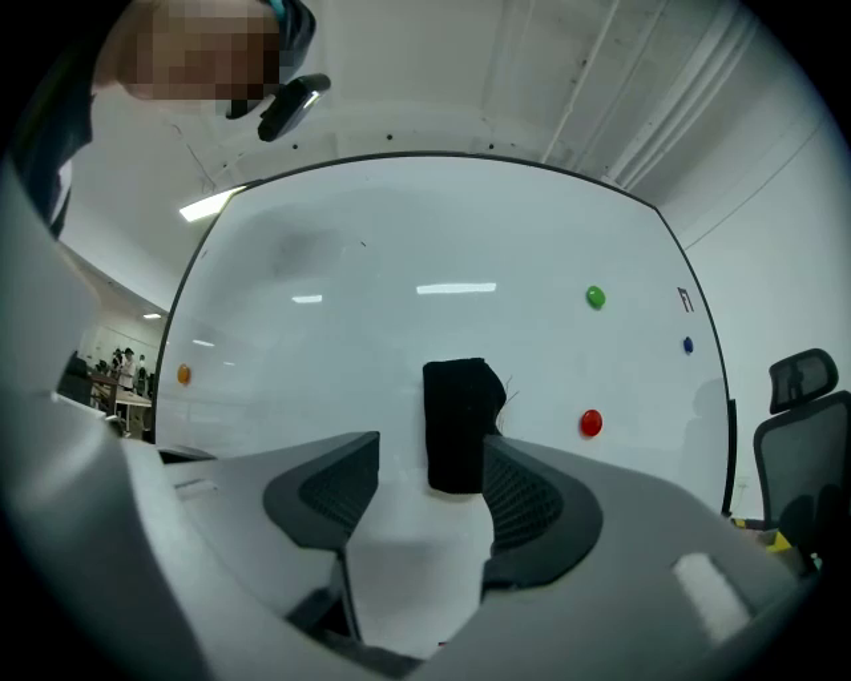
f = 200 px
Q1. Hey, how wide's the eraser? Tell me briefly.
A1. Maybe 6.2 centimetres.

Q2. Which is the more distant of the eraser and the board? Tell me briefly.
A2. Farther: the board

